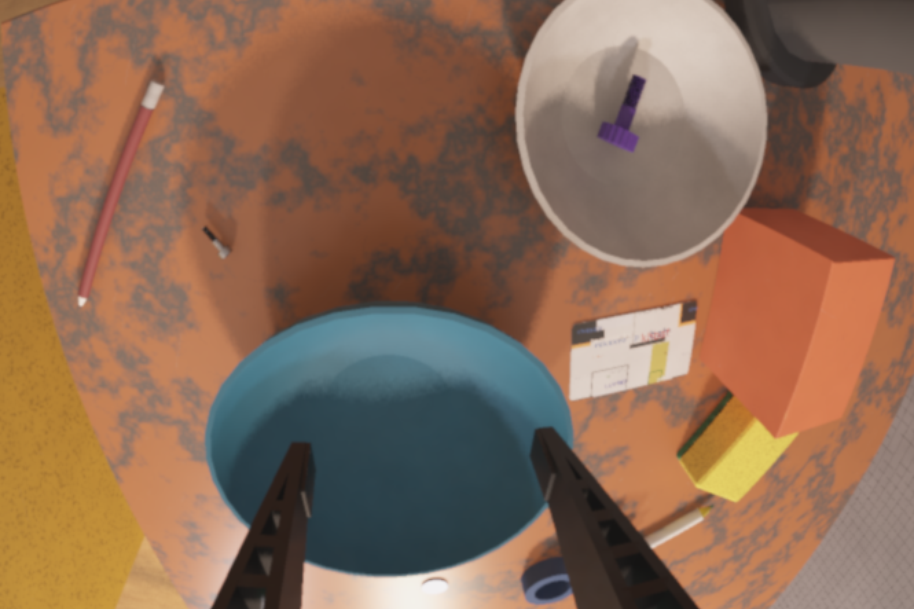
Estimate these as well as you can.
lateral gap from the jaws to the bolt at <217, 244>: 9.1 cm to the left.
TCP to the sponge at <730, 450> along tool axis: 8.0 cm.
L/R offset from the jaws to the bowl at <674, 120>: 14.0 cm to the right.
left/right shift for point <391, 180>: 0.5 cm to the left.
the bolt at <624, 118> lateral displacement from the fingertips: 10.3 cm to the right.
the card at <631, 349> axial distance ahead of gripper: 12.0 cm.
